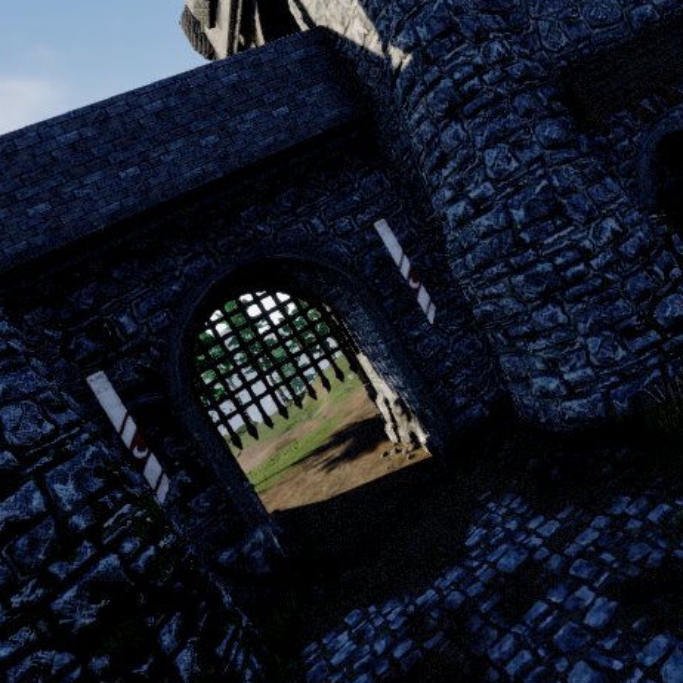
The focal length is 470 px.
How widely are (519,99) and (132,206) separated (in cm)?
828

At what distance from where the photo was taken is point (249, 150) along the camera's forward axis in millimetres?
10795

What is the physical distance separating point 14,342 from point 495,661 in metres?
8.13

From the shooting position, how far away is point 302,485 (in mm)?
17123

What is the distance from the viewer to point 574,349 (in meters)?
9.19

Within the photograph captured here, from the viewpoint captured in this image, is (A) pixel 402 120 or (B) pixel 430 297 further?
(B) pixel 430 297

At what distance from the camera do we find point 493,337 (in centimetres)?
1119

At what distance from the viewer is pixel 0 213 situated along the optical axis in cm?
942

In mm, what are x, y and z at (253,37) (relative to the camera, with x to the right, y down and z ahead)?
(-2940, -10270, 15133)

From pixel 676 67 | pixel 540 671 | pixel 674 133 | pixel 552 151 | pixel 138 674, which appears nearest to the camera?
pixel 540 671

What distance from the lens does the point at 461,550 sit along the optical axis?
8.37m

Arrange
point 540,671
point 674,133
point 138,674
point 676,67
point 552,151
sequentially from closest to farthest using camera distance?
point 540,671
point 138,674
point 552,151
point 676,67
point 674,133

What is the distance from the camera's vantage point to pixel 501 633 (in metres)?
6.37

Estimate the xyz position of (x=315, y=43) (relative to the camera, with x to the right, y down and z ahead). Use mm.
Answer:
(-642, -7599, 11369)

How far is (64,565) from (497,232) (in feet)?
28.9

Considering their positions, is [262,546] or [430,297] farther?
[430,297]

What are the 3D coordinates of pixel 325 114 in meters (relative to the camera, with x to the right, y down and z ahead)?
(-0.37, -5.71, 11.35)

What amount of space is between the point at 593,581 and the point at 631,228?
255 inches

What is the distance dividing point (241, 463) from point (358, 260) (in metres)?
26.9

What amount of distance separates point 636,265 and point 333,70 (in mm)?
8464

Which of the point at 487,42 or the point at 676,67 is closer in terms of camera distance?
the point at 487,42

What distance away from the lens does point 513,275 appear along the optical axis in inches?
368

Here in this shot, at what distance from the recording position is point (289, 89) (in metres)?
11.1
